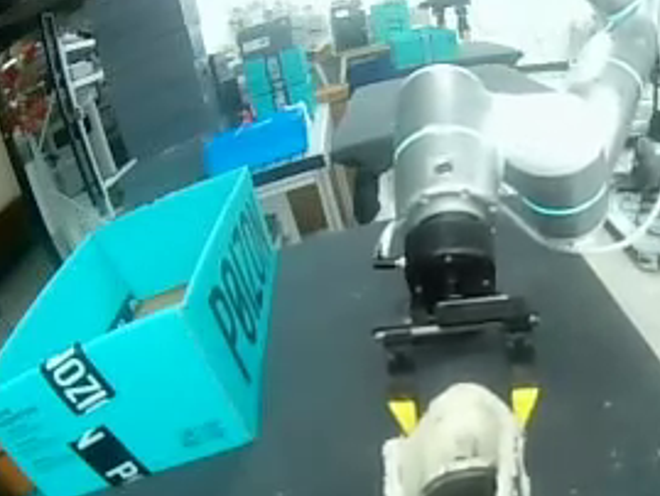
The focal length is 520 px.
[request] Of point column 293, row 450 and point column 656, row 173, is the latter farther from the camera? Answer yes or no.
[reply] Yes.
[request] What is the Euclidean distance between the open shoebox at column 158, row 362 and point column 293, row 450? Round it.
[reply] Around 15 cm.
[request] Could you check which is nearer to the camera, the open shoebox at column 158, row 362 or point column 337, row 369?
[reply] That would be the open shoebox at column 158, row 362.
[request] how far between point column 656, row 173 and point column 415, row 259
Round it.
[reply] roughly 220 cm
